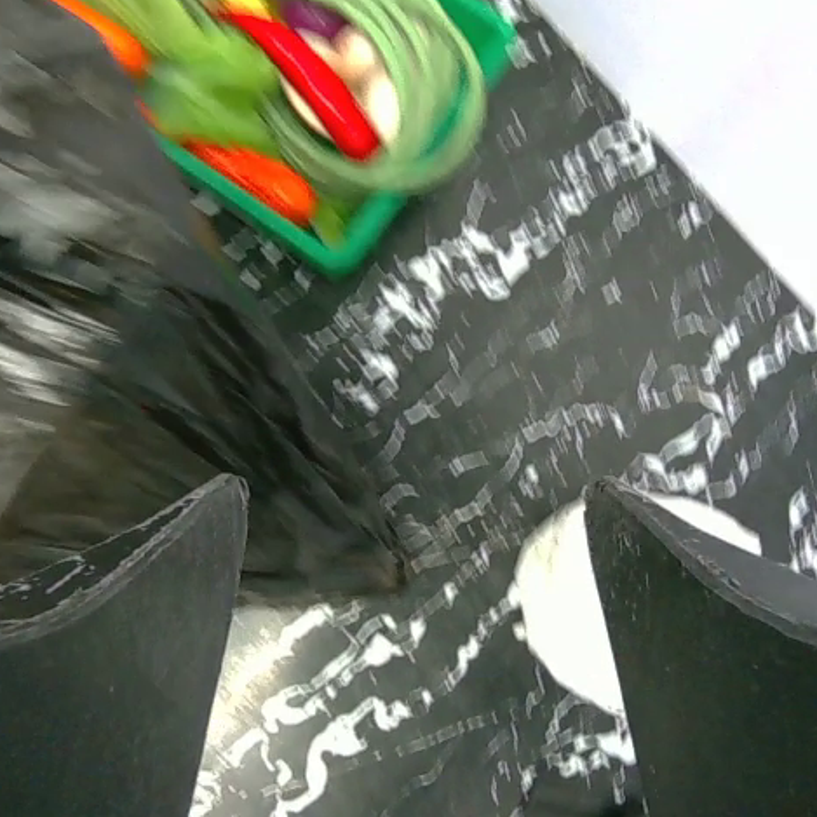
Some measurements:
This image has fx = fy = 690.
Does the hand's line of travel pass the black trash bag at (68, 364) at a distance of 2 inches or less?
no
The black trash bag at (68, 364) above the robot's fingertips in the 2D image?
yes
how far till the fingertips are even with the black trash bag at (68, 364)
about 5.3 centimetres
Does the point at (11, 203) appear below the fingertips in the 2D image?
no
